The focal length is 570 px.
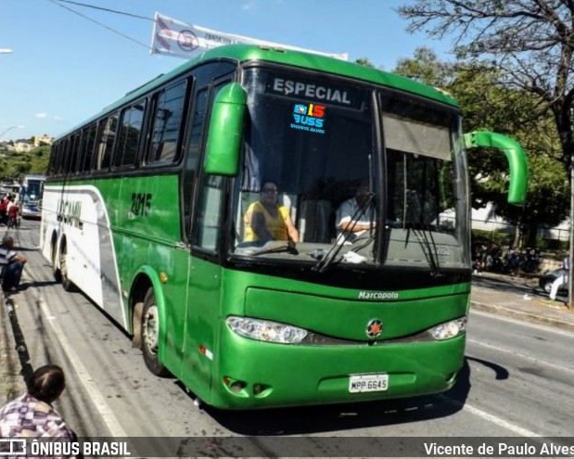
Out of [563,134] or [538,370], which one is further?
[563,134]

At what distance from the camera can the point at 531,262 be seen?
27245mm

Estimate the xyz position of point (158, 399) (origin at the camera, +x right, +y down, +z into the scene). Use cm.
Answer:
(-124, 163, 552)

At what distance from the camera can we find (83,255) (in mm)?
9623

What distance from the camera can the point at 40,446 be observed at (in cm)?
313

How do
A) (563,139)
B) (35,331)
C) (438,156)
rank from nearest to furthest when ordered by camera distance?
1. (438,156)
2. (35,331)
3. (563,139)

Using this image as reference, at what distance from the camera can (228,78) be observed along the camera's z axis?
15.6ft

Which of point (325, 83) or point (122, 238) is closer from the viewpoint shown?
point (325, 83)

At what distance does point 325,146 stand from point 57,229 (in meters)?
9.49

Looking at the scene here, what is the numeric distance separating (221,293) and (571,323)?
437 inches

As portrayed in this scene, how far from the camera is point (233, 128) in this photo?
405 cm

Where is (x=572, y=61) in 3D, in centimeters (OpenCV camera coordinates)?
(733, -431, 1474)

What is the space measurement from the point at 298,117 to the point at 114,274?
411 cm

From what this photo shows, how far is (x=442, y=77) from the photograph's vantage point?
794 inches

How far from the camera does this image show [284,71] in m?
4.59

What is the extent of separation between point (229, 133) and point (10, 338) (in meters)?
4.77

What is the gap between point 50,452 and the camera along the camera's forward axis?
3.15 metres

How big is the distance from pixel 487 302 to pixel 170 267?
12027 mm

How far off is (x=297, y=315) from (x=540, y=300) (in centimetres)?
1431

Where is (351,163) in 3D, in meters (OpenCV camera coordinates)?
(0.52, -0.53, 4.64)

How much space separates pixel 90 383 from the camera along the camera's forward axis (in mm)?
5898

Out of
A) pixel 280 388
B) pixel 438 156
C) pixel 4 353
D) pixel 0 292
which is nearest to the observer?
pixel 280 388

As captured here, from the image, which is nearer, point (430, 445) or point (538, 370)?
point (430, 445)
